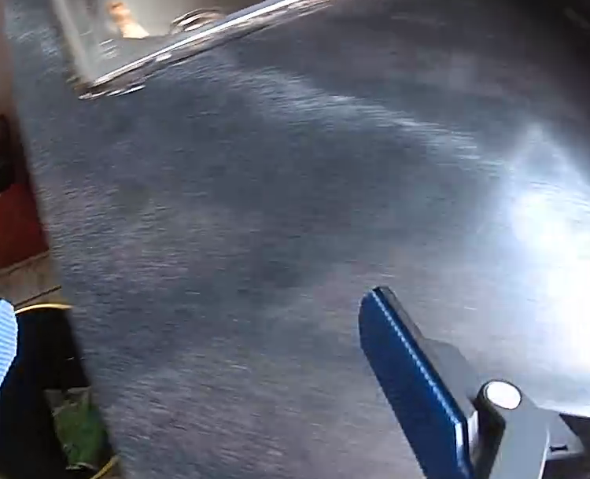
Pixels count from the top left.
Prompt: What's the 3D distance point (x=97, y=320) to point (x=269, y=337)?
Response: About 103 millimetres

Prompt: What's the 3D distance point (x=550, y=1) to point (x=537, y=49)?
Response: About 93 millimetres

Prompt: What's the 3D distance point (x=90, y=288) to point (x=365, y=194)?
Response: About 183 millimetres

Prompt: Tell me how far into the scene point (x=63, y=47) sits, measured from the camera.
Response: About 387 millimetres

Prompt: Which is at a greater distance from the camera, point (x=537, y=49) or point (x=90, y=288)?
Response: Point (x=537, y=49)

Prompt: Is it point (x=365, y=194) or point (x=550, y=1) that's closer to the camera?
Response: Point (x=365, y=194)

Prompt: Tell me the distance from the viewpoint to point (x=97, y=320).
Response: About 271 millimetres

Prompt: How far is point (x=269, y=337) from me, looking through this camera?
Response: About 269 millimetres

